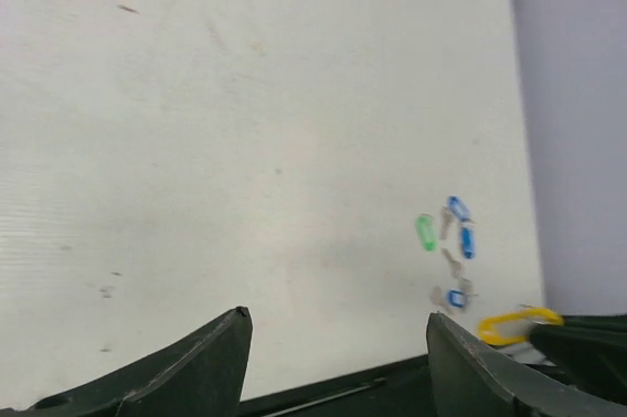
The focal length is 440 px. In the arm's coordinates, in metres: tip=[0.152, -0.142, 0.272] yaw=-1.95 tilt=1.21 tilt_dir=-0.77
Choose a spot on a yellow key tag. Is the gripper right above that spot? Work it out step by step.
Yellow key tag: at (538, 314)
Going straight down, the gripper lands at: (111, 327)
Offset right in the picture ≈ 0.152 m
Offset up in the picture ≈ 0.009 m
Picture right, in the arm's axes = (cos(yaw), sin(yaw)) = (cos(-1.95), sin(-1.95)) = (-0.370, -0.929)
Picture up, in the arm's axes = (-sin(yaw), cos(yaw)) = (0.929, -0.370)
Move = offset right · picture right + offset up · picture up = 0.152 · (-0.370, -0.929) + 0.009 · (0.929, -0.370) = (-0.048, -0.145) m
Goal = tip + move = (0.152, -0.142) + (-0.048, -0.145) = (0.104, -0.287) m
Length of the move = √((-0.048)² + (-0.145)²) = 0.153 m
Lined up (within 0.02 m)? 0.153 ≥ 0.02, so no
